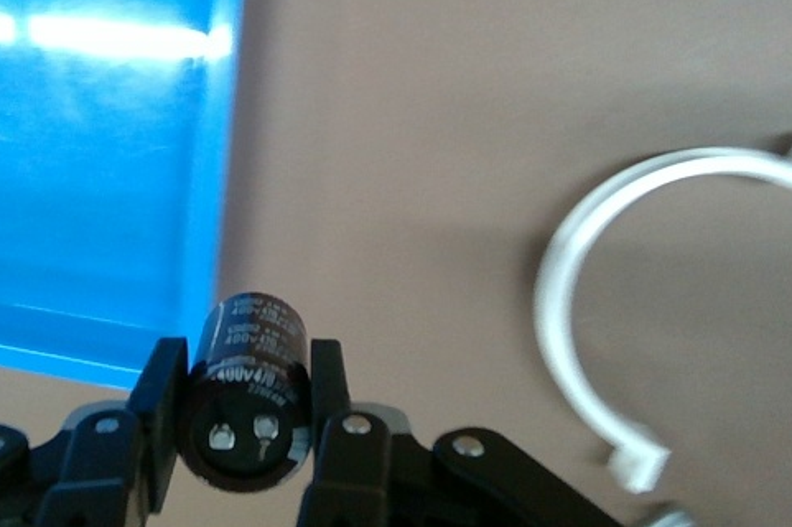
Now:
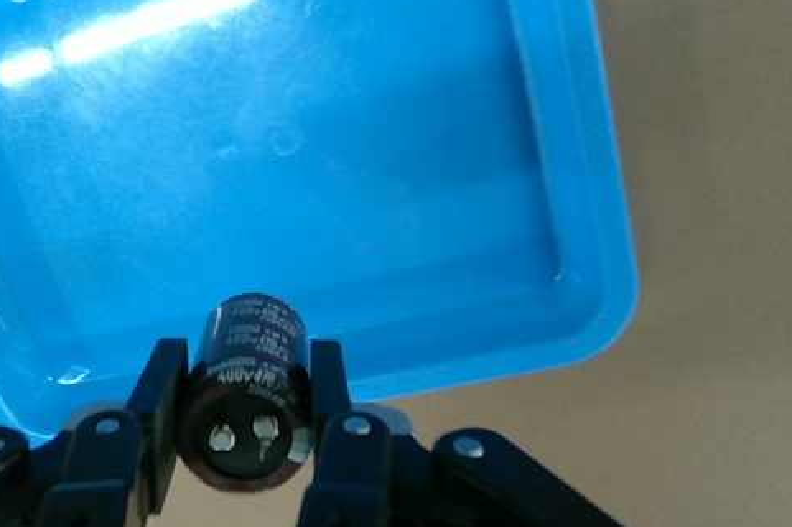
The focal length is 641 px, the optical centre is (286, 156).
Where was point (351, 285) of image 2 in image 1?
[18, 266]
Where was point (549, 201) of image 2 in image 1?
[183, 257]
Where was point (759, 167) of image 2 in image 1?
[347, 293]
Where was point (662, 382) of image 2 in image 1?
hidden
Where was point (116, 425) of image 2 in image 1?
on the gripper
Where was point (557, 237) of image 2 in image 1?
[181, 289]
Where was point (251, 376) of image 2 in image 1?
moved
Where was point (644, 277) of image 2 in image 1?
hidden
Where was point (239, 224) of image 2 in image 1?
out of view
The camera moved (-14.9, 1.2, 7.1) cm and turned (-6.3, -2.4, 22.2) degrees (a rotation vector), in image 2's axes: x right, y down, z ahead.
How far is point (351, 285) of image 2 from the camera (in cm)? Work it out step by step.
In image 1: (18, 266)
Lens distortion: small
Corrected for the turn = (18, 266) rotated by (6.3, 2.4, -22.2) degrees = (99, 279)
Parallax in x = 99 - 351 = -252 px
Pixels from centre = 99 - 286 = -187 px
Depth = (focal length * move right - pixels from centre * move ahead) / parallax = (641 * (-14.9) - (-187) * 7.1) / (-252) = (-9550.9 - (-1327.7)) / (-252) = -8223.2 / (-252) = 32.6 cm
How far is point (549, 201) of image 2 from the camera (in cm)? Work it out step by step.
In image 1: (183, 257)
Lens distortion: small
Corrected for the turn = (183, 257) rotated by (6.3, 2.4, -22.2) degrees = (242, 213)
Parallax in x = 242 - 549 = -307 px
Pixels from centre = 242 - 286 = -44 px
Depth = (focal length * move right - pixels from centre * move ahead) / parallax = (641 * (-14.9) - (-44) * 7.1) / (-307) = (-9550.9 - (-312.4)) / (-307) = -9238.5 / (-307) = 30.1 cm
